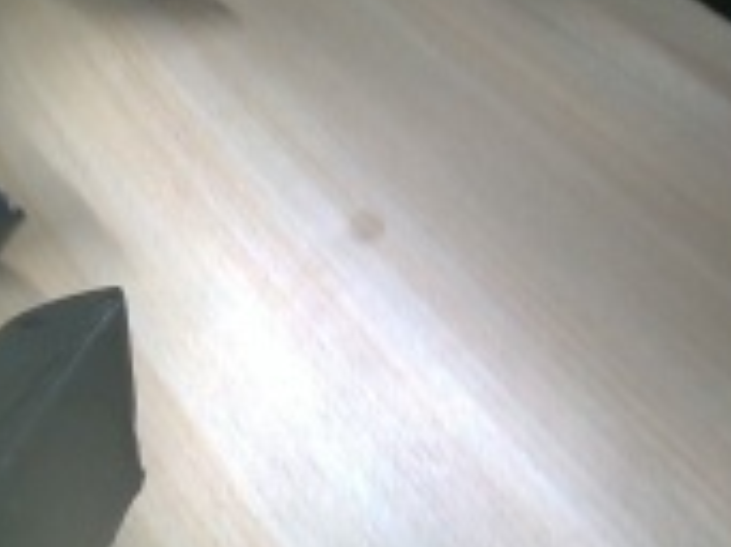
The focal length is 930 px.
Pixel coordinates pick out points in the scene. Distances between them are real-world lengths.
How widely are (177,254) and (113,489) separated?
0.076 metres

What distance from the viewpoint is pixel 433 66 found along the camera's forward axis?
0.182 metres

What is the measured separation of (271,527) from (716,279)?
78 millimetres

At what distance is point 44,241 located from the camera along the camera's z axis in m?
0.168

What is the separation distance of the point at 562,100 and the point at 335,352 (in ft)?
0.217

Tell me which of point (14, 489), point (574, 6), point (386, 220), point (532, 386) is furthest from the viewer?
point (574, 6)

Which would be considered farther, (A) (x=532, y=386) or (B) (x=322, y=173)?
(B) (x=322, y=173)

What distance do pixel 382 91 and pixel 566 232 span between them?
4.8cm

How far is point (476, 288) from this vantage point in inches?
5.91

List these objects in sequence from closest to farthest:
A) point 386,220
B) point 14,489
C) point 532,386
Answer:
point 14,489, point 532,386, point 386,220

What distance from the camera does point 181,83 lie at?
0.188m

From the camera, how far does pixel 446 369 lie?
0.142m

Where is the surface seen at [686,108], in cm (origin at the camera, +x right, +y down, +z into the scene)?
(5.9, -3.0, 16.7)

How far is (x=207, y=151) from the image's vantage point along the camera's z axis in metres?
0.176

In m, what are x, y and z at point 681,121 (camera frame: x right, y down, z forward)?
(0.057, -0.027, 0.165)

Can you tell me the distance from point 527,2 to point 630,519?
110mm

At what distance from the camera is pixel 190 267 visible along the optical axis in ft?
0.526

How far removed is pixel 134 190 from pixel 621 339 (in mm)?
91

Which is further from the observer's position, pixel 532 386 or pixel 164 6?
pixel 164 6

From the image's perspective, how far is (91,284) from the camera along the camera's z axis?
16.1 centimetres

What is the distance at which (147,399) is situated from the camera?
0.146 m

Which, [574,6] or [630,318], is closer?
[630,318]

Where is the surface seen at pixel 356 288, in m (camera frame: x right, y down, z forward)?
(-0.001, 0.002, 0.153)
